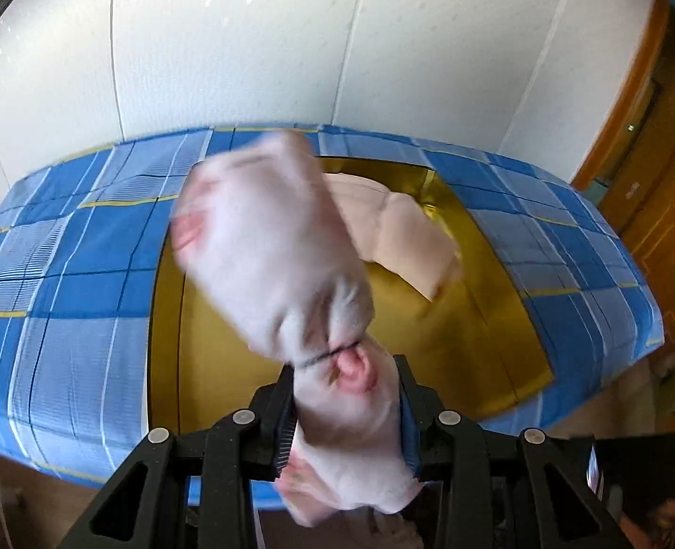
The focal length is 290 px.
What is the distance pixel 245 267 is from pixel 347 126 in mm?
501

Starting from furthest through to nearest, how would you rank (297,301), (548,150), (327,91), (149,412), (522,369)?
(548,150) > (327,91) > (522,369) > (149,412) > (297,301)

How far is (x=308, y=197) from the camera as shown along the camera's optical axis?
0.261 feet

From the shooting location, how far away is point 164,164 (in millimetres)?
324

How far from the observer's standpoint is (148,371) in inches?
5.38

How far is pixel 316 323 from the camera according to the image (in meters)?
0.080

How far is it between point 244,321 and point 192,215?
0.036 m

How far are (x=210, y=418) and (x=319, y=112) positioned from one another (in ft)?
1.606

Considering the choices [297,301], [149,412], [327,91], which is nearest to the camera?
[297,301]

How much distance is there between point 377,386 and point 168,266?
0.608 feet

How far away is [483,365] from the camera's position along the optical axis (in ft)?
0.727

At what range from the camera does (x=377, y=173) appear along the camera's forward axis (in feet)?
1.051

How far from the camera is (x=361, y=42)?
0.360 m

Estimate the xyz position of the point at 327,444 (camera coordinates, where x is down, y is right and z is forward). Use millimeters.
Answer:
(55, -3, 81)

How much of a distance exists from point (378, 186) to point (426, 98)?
1.164 ft

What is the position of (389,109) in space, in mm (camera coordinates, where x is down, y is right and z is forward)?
(-311, 95, 474)

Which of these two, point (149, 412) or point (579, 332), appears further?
point (579, 332)

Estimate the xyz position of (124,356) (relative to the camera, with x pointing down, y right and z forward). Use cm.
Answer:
(6.4, -17.3, 18.0)

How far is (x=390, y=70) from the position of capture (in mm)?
409

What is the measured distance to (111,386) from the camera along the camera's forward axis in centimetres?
16.3

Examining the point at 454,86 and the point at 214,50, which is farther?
the point at 454,86

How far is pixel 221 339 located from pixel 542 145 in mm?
818

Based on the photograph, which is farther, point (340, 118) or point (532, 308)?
point (340, 118)
